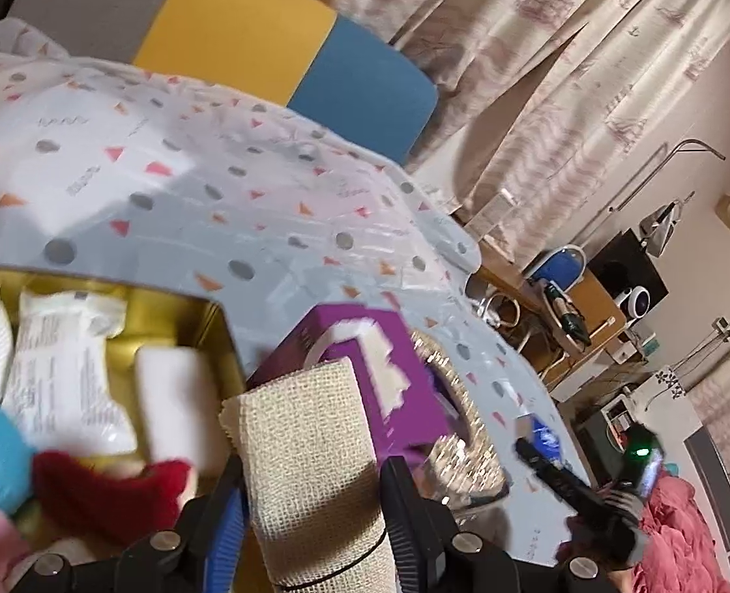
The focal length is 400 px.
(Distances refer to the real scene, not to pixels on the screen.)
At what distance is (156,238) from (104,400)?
236mm

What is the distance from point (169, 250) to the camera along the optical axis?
377mm

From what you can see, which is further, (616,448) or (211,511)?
(616,448)

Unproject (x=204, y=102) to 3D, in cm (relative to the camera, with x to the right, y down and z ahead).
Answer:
(-32.7, -43.4, 74.6)

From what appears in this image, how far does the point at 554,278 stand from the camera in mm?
2080

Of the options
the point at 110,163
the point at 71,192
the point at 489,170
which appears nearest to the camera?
the point at 71,192

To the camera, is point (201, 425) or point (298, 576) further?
point (201, 425)

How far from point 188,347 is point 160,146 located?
1.130 feet

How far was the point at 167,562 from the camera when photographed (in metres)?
0.056

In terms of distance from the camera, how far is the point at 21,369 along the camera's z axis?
0.547ft

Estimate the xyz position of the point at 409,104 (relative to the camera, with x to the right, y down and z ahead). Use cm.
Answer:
(13.7, -54.4, 103.6)

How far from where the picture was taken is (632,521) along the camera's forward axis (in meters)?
0.247

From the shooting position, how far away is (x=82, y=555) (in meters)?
0.124

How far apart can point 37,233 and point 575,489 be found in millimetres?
532

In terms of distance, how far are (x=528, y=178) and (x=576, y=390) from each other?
5.219 ft

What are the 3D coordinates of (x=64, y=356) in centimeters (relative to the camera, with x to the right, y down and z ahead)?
(-17.8, 2.9, 18.7)

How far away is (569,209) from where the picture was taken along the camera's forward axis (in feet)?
4.983

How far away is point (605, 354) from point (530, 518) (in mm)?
2094

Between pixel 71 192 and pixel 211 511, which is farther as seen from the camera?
pixel 71 192

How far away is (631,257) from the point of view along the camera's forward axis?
2.237m

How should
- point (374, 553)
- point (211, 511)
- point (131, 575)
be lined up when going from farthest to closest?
point (374, 553), point (211, 511), point (131, 575)

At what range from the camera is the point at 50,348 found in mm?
185

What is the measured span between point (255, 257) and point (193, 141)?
11.50 inches
